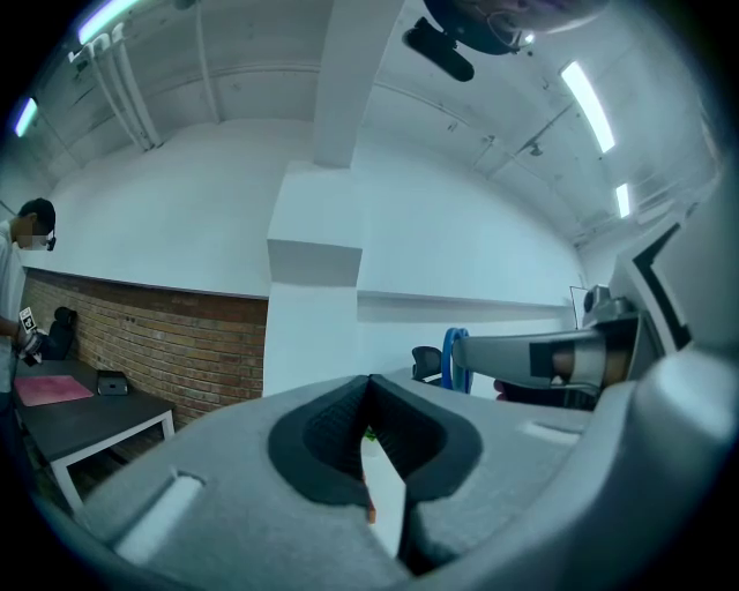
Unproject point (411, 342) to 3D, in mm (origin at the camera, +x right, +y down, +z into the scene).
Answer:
(262, 309, 1045)

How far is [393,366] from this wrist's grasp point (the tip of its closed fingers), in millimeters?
959

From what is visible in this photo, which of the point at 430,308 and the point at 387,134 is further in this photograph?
the point at 387,134

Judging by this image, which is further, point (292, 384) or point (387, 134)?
point (387, 134)

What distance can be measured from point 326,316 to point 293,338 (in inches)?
6.83

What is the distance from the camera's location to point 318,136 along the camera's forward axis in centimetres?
66.3

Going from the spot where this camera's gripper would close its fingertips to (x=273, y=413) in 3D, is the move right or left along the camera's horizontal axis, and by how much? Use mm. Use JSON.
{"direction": "left", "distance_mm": 48}

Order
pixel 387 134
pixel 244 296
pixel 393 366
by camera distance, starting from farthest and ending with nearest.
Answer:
1. pixel 387 134
2. pixel 393 366
3. pixel 244 296

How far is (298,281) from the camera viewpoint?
2.539ft

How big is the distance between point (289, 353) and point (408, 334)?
27.12 inches

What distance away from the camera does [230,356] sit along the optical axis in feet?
2.55

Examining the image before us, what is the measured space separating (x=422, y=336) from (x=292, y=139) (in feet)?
5.86

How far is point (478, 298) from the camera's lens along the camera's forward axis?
3.515ft

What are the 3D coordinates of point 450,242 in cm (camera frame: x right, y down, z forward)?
(56.4, -34.7, 112.1)

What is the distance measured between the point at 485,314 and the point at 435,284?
65.2 centimetres

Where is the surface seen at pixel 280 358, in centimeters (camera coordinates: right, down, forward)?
(-38.8, 28.5, 68.0)

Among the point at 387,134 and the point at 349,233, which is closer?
the point at 349,233

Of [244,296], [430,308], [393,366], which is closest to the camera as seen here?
[244,296]

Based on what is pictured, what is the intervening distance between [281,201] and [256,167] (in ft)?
2.08

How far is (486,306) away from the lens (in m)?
1.28

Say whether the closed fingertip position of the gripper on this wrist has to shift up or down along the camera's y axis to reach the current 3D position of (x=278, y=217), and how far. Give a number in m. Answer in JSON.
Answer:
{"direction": "up", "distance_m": 0.375}

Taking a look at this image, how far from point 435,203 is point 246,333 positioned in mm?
1525

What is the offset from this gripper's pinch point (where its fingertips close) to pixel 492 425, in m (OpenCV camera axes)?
(0.039, -0.003, -0.061)

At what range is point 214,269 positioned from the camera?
0.73 m

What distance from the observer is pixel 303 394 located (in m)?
0.08

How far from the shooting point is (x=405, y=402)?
0.241 feet

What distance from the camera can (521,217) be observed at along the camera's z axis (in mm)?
1618
